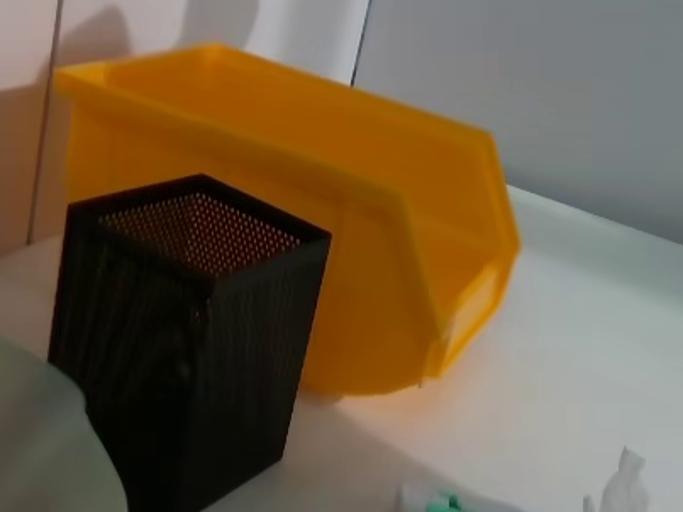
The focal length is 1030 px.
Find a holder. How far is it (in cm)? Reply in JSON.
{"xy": [183, 339], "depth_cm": 36.7}
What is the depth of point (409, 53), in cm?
92.3
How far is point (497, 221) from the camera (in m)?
0.581
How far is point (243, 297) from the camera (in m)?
0.376
